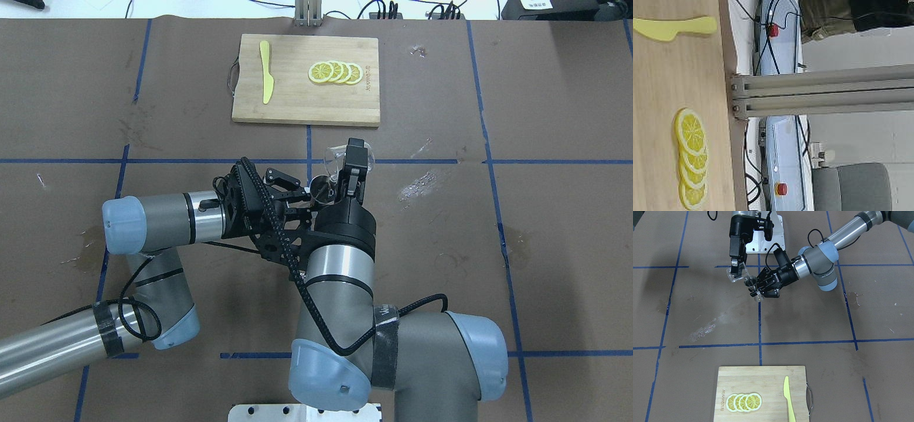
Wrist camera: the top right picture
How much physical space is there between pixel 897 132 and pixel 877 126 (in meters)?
0.119

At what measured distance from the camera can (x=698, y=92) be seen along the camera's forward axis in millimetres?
589

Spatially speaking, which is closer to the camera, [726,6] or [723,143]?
[723,143]

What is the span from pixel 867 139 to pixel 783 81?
202.1 cm

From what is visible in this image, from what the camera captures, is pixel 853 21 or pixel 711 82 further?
pixel 853 21

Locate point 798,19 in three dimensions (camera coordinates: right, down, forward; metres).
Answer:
(0.069, -0.239, 1.288)

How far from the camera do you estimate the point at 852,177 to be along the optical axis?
224.7 centimetres

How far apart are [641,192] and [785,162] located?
2.249 ft

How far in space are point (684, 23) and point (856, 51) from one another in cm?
210.8

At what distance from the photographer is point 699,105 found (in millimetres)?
590

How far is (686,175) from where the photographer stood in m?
0.537

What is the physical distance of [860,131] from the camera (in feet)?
8.593

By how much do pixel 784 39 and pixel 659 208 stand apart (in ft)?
2.440

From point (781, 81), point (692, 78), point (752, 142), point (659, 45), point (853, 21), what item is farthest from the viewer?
point (853, 21)

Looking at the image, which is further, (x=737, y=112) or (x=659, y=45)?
(x=737, y=112)

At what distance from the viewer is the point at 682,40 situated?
1.843 ft

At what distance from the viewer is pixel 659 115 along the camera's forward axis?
20.07 inches

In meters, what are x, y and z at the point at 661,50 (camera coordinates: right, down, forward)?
(-0.126, -0.061, 0.520)

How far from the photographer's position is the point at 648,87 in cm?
49.3

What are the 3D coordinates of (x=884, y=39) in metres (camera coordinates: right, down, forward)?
(0.610, -0.363, 2.518)

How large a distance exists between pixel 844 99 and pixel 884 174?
1643 mm

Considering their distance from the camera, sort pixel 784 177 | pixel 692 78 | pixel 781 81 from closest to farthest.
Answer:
pixel 692 78 → pixel 781 81 → pixel 784 177

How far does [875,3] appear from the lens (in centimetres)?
158.0
